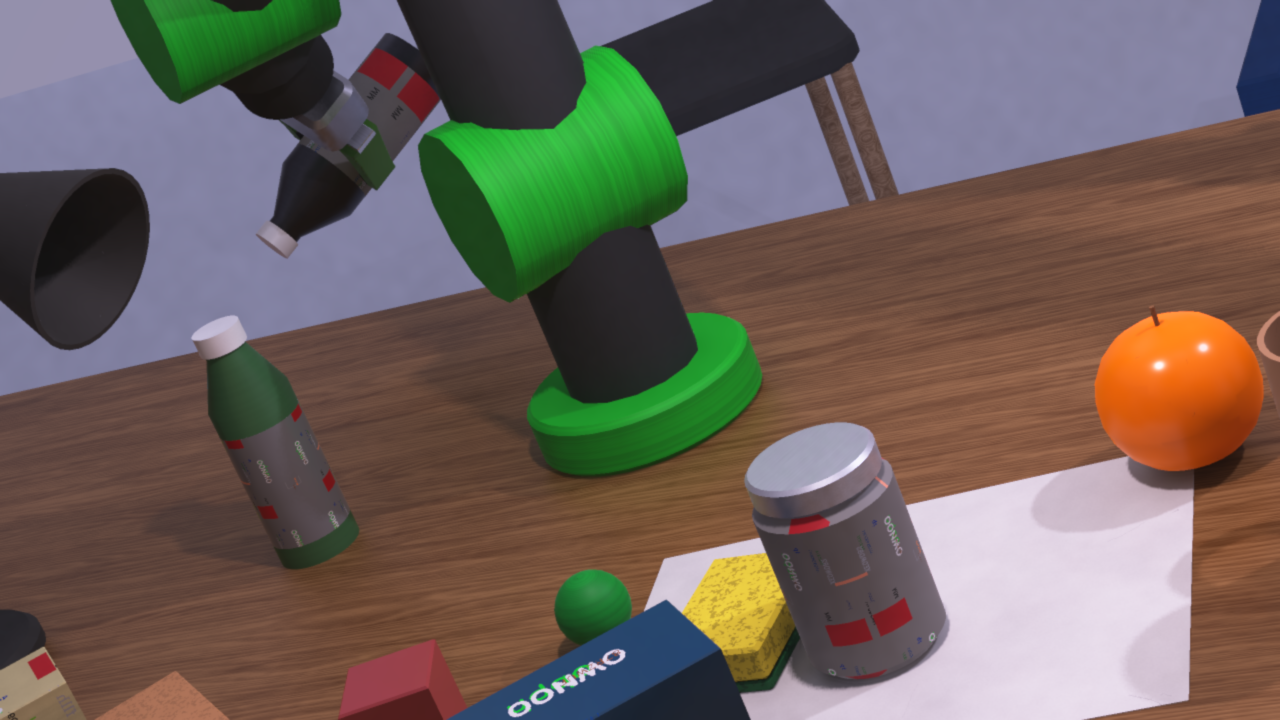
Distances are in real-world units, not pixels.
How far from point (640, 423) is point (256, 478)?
9.35 inches

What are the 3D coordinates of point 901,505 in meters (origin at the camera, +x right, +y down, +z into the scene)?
(0.119, 0.066, 1.089)

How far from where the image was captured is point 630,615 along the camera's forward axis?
1.220 metres

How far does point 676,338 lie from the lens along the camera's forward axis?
142.0 centimetres

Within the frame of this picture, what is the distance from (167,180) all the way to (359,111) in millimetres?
3760

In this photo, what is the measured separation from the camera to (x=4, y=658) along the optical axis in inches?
57.36

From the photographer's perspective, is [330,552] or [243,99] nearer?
[330,552]

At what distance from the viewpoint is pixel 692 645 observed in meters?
1.049

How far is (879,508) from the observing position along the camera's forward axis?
3.521 feet

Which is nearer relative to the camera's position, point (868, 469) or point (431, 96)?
point (868, 469)

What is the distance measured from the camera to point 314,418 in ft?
5.528

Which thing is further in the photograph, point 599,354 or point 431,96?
point 431,96

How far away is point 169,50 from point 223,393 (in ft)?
0.784

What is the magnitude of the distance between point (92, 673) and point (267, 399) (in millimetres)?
197

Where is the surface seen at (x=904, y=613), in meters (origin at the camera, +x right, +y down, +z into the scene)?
(0.121, 0.116, 1.089)

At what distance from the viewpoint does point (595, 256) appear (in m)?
1.383

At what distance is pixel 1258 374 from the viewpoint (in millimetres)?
1144
